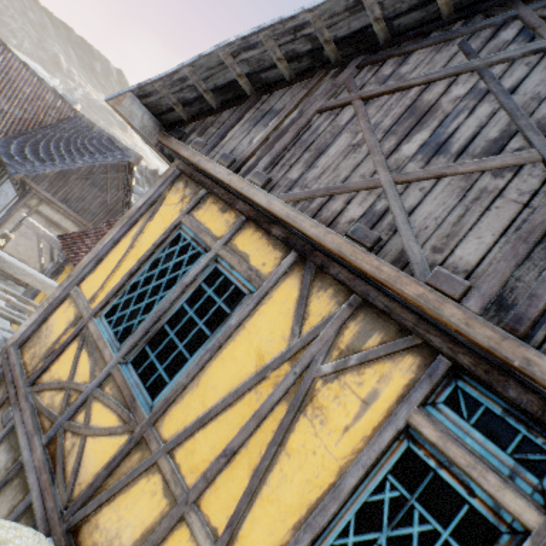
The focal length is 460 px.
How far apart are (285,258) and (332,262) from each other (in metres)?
0.47

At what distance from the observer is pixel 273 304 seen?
3.64m

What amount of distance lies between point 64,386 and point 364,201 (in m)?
3.27

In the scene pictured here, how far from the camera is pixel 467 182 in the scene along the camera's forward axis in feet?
9.83

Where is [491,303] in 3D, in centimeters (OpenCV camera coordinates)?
(119, 15, 257)

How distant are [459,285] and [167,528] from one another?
2429 millimetres

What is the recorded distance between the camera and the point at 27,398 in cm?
453

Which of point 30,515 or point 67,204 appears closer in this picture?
point 30,515

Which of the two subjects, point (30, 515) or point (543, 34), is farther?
point (30, 515)

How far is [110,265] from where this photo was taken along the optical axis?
16.6 feet

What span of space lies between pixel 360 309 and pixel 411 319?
384 mm

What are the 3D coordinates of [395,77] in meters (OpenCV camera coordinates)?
(1.07, -1.71, 3.84)

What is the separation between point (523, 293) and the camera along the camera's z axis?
2.51m

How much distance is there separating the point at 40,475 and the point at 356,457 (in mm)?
2753

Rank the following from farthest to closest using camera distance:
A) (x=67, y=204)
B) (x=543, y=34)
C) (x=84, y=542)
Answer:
1. (x=67, y=204)
2. (x=84, y=542)
3. (x=543, y=34)

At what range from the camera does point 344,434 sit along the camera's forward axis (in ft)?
9.51

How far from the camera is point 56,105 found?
19.4m

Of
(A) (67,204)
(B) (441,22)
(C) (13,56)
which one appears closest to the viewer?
(B) (441,22)

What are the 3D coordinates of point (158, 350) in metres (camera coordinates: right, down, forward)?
(-1.00, 0.66, 4.03)

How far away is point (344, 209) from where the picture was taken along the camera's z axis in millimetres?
3406

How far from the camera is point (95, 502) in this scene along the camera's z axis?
355 cm

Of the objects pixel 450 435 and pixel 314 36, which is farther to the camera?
pixel 314 36

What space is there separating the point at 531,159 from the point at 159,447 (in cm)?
322
